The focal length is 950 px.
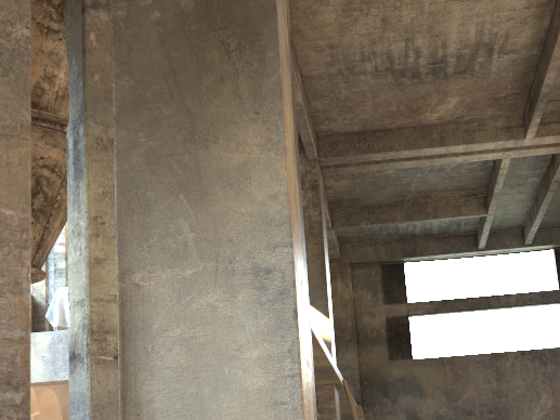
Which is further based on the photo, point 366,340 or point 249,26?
point 366,340

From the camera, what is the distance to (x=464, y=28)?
16870 millimetres

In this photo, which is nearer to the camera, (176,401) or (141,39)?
(176,401)

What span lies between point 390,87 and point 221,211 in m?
13.6

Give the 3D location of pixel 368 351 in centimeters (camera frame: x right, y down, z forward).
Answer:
(274, 437, 2909)

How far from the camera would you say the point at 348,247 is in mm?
29837

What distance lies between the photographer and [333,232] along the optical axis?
26.6 m

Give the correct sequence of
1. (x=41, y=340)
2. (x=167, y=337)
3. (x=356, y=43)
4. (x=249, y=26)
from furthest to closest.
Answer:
(x=356, y=43) > (x=41, y=340) > (x=249, y=26) > (x=167, y=337)

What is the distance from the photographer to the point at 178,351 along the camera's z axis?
568 cm

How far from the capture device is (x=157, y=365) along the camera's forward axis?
18.6ft

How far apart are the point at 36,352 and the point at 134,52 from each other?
8064 mm

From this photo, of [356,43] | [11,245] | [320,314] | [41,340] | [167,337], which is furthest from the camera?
[320,314]

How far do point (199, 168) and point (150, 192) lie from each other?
34 cm

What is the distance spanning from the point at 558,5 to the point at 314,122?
6.19 meters

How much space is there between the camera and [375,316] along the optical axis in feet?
96.4

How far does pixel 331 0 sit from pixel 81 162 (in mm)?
9239

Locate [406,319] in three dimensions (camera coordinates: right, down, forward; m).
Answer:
(3.93, 3.41, 29.23)

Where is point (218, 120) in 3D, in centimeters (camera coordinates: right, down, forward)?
(-39, -56, 609)

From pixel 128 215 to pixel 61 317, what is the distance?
859cm

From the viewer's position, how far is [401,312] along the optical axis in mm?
29321

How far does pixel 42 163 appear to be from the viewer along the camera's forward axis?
344 inches

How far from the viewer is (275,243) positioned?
228 inches

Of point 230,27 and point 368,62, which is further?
point 368,62
